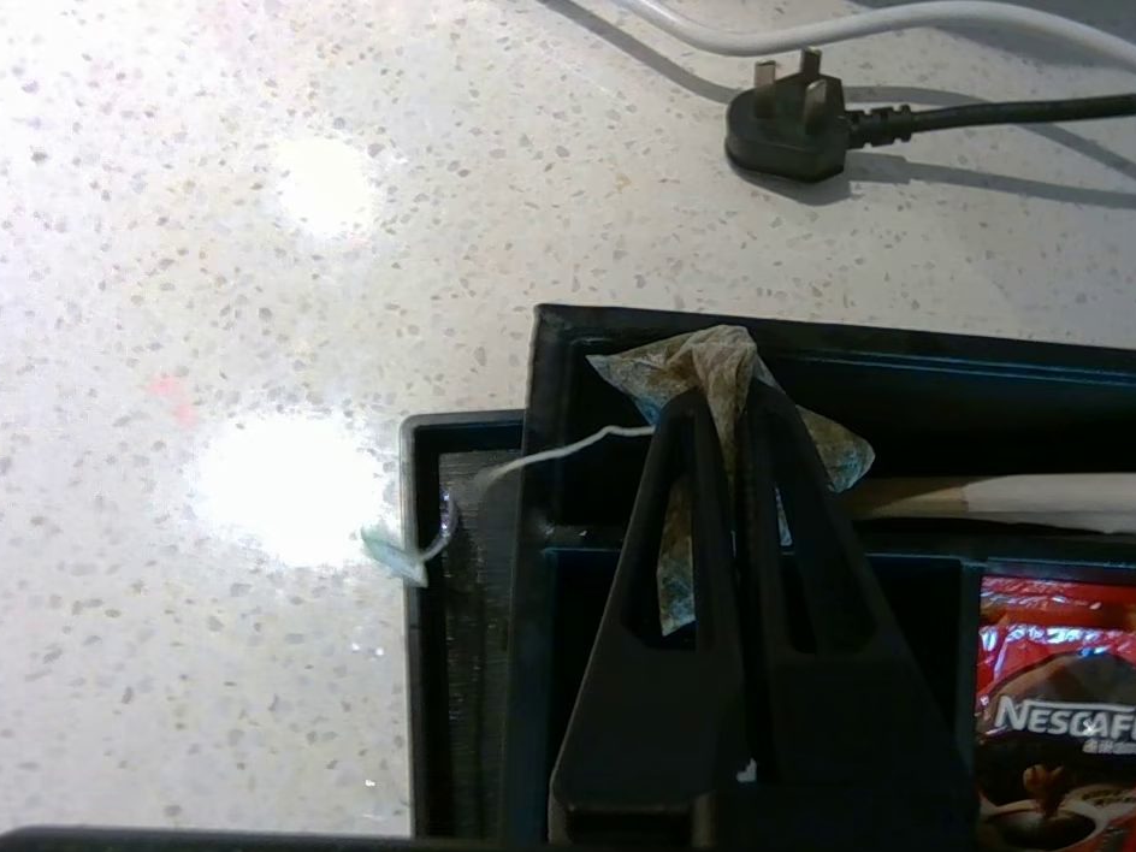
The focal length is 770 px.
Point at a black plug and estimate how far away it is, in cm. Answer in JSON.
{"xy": [786, 118], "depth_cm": 25.0}
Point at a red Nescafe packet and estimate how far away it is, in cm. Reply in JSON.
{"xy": [1096, 696], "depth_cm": 16.6}
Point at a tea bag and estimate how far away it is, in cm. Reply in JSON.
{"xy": [705, 359], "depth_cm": 12.1}
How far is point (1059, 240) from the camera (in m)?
0.27
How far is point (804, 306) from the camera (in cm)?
25.3
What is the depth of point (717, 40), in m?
0.26
